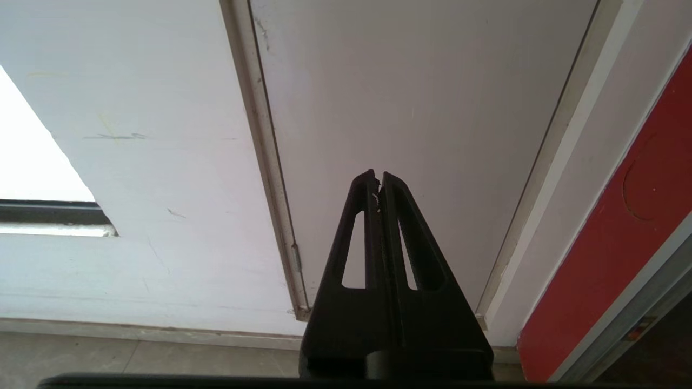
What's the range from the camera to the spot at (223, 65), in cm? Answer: 56.3 centimetres from the camera.
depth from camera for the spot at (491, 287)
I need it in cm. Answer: I'd say 93.5 centimetres.
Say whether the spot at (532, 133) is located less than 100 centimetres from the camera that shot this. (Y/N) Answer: Y.
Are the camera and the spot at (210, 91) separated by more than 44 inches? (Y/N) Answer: N.
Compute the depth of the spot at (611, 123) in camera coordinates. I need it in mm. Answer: Maybe 571 millimetres.
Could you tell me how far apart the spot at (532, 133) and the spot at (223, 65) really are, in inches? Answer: ~21.4 inches
